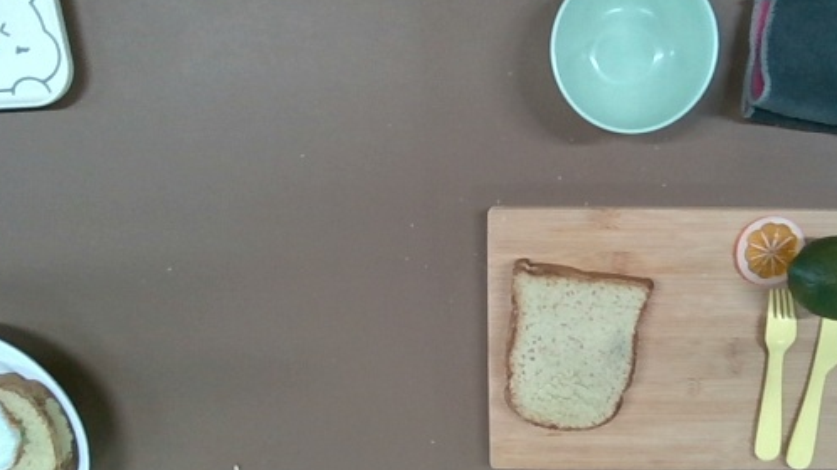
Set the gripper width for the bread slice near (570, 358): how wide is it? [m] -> 0.109 m
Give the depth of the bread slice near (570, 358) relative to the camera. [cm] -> 56.1 cm
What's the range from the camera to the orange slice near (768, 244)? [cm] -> 53.3 cm
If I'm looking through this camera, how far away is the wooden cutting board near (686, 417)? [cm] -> 57.8 cm
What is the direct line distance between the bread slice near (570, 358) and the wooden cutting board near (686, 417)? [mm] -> 119 mm
